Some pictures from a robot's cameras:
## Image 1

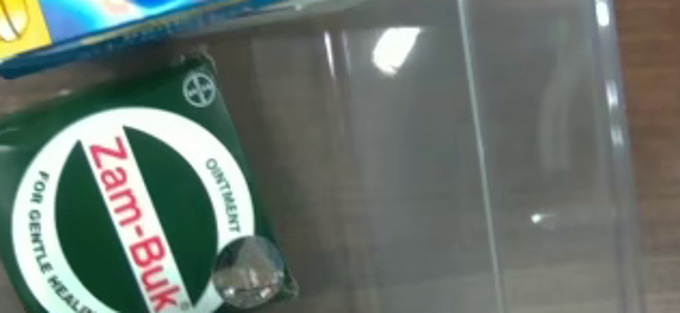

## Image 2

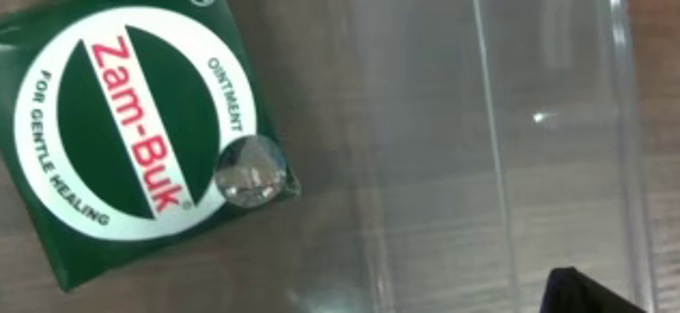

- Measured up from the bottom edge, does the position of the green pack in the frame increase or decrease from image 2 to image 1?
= decrease
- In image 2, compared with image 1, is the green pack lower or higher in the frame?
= higher
